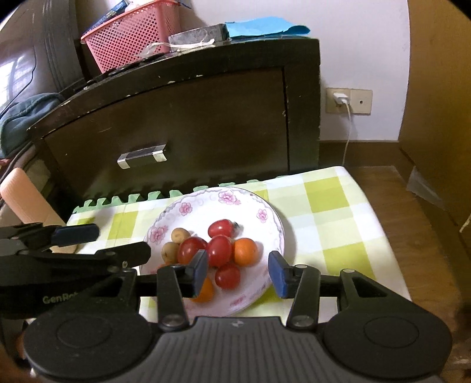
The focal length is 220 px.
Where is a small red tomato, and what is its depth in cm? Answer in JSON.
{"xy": [190, 246], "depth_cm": 24.4}
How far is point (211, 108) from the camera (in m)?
0.275
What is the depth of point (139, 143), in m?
0.318
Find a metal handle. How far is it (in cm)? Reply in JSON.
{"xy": [151, 154], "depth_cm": 31.2}
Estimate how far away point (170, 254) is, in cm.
25.8
